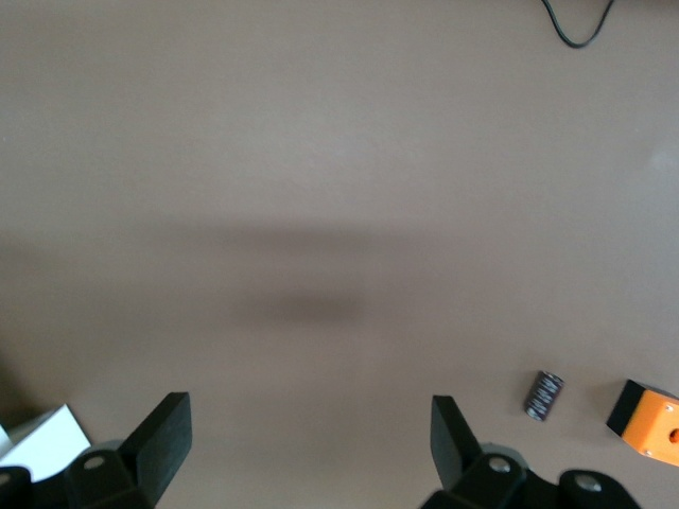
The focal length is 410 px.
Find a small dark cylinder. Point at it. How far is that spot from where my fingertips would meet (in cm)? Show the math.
Where the fingertips would meet: pixel (315, 405), depth ≈ 16.4 cm
Small dark cylinder: pixel (544, 395), depth ≈ 54.9 cm
Ahead = object depth - fingertip depth = 54.9 - 16.4 = 38.5 cm
Right of the fingertips ≈ 28.4 cm
Down from the fingertips ≈ 12.8 cm
Straight-line distance = √(ahead² + right² + down²) = √(38.5² + 28.4² + 12.8²) = 49.5 cm
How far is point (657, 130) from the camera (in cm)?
51.4
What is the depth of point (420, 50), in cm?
48.1
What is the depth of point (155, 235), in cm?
50.2
